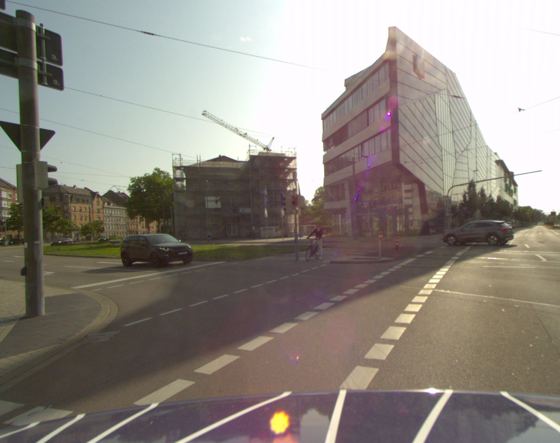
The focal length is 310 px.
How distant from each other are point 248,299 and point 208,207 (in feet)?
134

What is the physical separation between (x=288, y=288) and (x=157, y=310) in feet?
10.7

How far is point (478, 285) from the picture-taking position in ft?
22.9

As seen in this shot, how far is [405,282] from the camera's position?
8.33 metres

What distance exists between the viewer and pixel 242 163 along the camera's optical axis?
58.2 meters

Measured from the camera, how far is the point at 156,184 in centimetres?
7962

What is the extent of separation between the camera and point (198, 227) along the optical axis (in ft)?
191

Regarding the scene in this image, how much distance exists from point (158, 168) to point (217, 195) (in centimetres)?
3226

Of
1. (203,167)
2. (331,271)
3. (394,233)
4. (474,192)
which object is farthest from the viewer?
(203,167)

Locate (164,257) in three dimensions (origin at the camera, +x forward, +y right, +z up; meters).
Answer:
(16.63, -5.35, -1.75)

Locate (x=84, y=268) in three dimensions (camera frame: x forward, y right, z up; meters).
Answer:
(20.36, -10.67, -2.68)

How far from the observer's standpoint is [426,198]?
36.0 metres

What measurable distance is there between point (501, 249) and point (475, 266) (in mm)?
7648

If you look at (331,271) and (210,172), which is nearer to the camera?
(331,271)

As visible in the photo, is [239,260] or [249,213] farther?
[249,213]

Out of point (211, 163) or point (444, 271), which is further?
point (211, 163)

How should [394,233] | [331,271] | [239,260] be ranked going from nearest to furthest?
[331,271], [239,260], [394,233]

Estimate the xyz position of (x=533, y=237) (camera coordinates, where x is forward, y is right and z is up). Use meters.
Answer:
(22.40, 21.07, -1.28)

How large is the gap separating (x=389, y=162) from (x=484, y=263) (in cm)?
2373

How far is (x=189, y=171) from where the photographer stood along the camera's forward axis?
5821cm

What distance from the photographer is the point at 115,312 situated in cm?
832

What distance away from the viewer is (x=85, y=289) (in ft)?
40.1

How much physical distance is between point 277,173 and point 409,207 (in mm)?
24345
